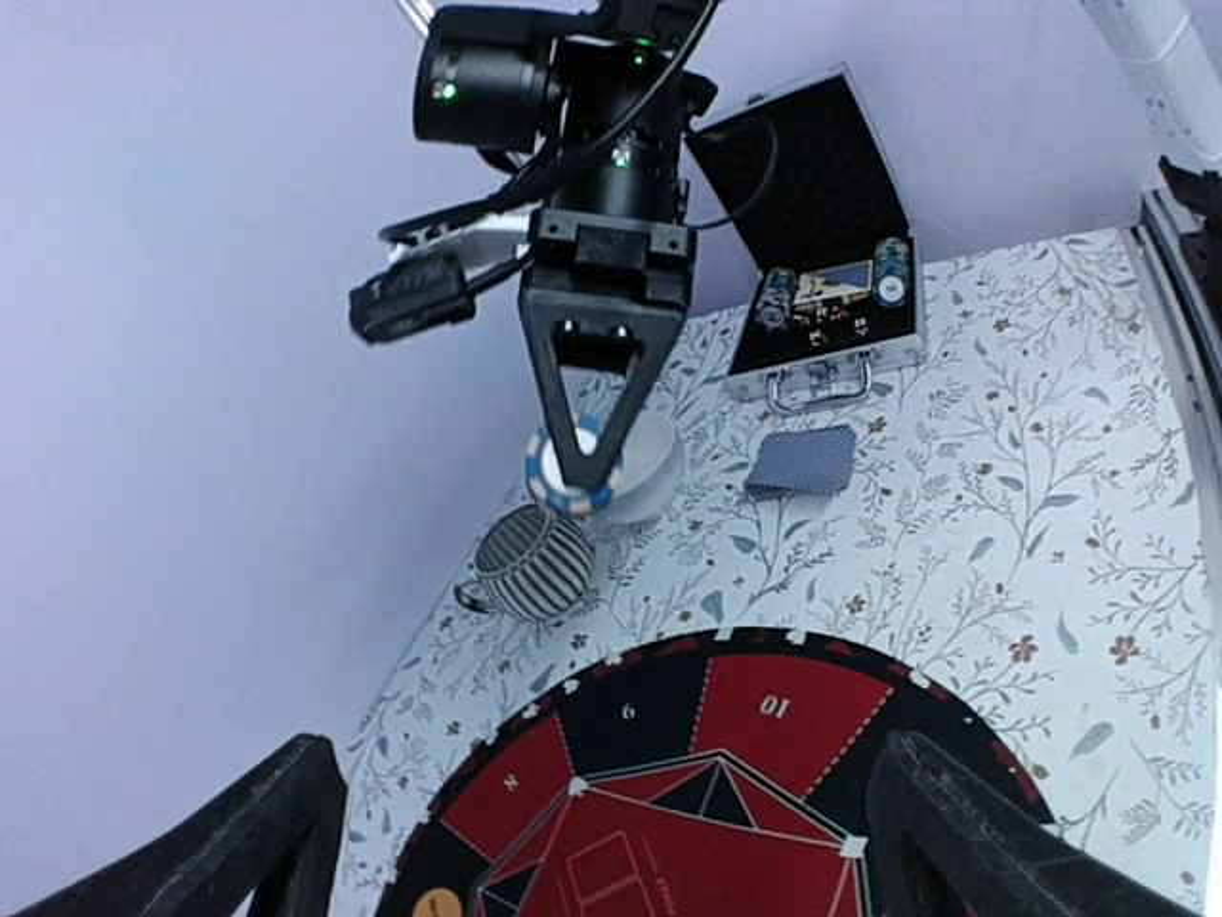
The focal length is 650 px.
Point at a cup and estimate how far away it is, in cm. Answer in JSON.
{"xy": [535, 564], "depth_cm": 53.3}
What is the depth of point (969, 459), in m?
0.441
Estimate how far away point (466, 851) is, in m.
0.422
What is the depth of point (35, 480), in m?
0.402
